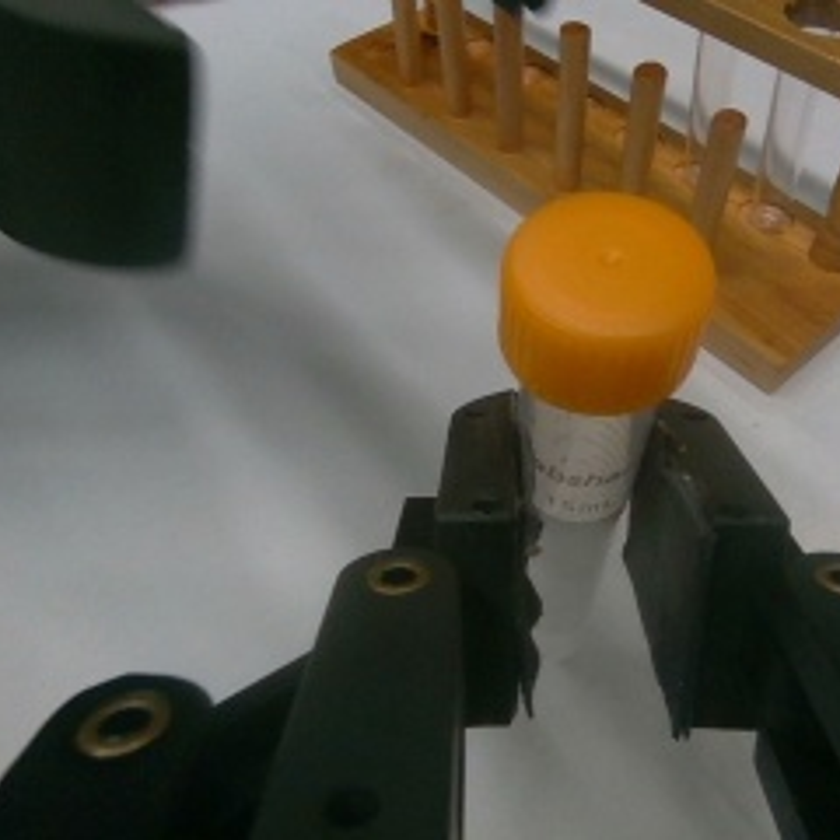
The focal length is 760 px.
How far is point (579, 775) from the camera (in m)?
0.176
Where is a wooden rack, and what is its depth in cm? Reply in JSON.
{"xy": [505, 110], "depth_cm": 27.5}
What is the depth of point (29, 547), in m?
0.211
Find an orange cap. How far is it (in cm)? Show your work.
Position in the image: (610, 267)
Edge pixels: (609, 194), (609, 414)
Size in pixels = 414 − 194 = 220 px
True size ≈ 1.8 cm
Distance = focal length × true size / size in pixels = 760 × 1.8 / 220 = 6.2 cm
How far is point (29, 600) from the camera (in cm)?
20.2
